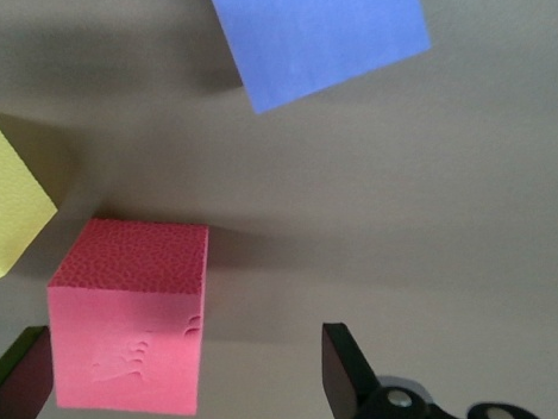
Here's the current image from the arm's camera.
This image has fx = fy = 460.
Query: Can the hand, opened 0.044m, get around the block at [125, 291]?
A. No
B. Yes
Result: A. No
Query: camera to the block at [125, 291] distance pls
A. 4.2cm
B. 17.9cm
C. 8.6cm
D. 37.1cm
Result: B. 17.9cm
